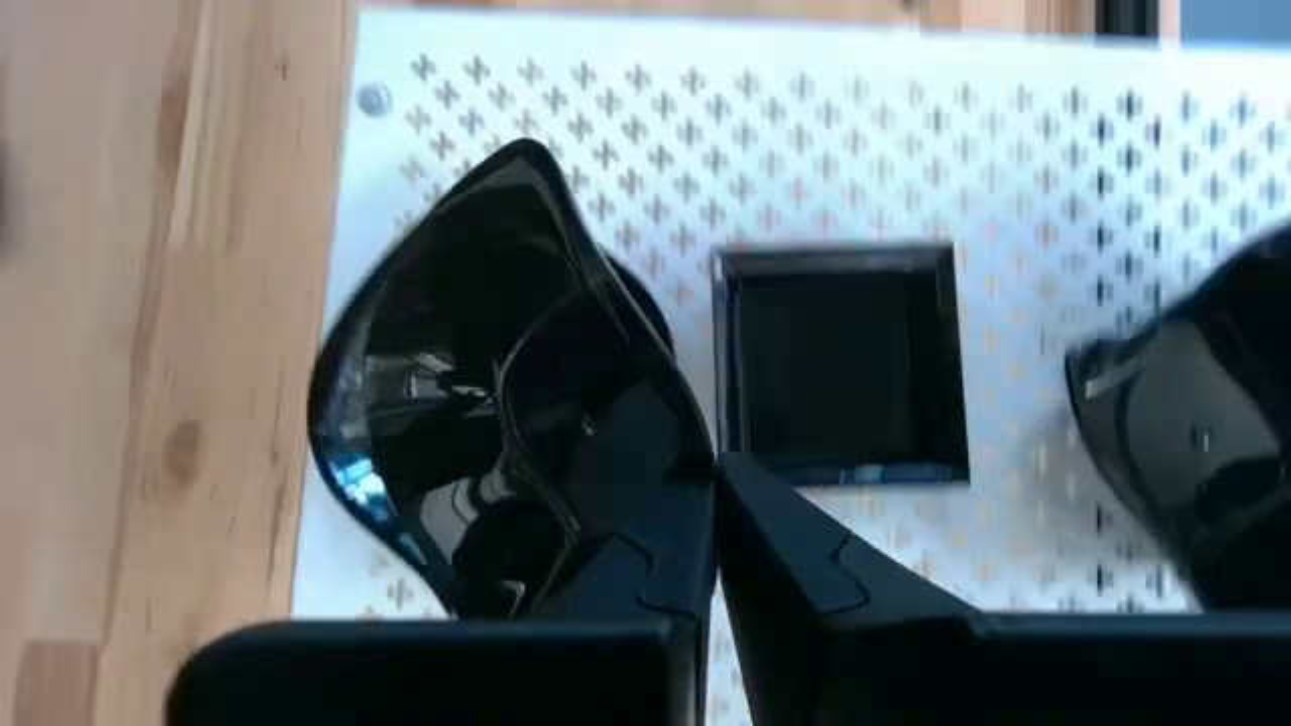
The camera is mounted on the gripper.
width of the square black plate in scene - 6 cm
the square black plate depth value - 17 cm
